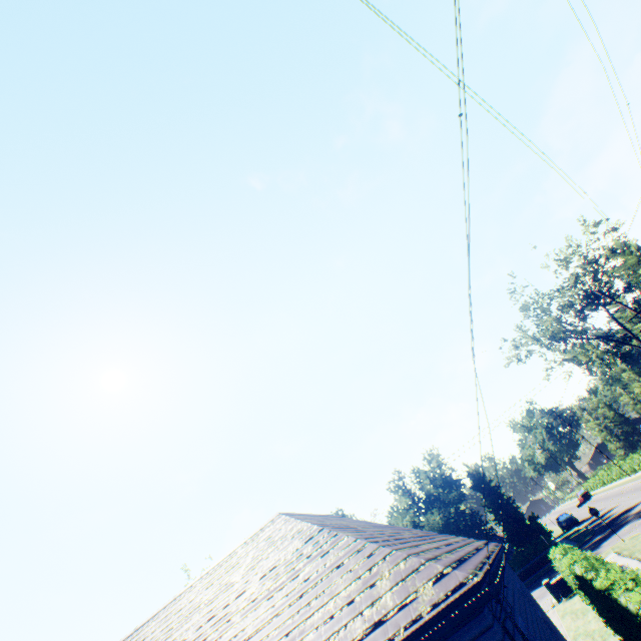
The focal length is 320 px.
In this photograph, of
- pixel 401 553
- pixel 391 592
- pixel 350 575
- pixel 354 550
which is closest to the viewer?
pixel 391 592

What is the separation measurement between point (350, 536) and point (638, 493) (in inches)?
1523

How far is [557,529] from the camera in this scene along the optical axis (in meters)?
49.2

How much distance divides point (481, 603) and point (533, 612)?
6.82 m

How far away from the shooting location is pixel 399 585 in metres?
5.21

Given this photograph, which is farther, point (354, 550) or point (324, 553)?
point (324, 553)

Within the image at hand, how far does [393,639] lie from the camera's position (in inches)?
178

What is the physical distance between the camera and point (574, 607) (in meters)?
15.2

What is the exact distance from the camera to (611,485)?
52125mm

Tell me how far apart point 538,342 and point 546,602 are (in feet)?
98.2

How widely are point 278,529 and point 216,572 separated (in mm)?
2951

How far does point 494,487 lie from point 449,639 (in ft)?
127

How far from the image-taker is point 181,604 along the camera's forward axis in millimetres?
10750

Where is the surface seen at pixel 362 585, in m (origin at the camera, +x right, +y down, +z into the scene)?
(0.75, 4.78, 5.78)

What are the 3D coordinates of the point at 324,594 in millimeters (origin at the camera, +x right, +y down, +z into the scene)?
(69, 5369, 6281)

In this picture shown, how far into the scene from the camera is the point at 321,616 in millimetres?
5848

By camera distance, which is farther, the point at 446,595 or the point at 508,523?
the point at 508,523

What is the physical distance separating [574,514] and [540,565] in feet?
109

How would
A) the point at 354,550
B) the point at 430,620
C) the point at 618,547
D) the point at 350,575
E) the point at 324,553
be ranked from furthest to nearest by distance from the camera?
the point at 618,547, the point at 324,553, the point at 354,550, the point at 350,575, the point at 430,620

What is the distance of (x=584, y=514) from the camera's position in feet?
144

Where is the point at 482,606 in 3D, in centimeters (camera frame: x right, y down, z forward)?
(209, 370, 415)

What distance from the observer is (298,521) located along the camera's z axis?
9773mm
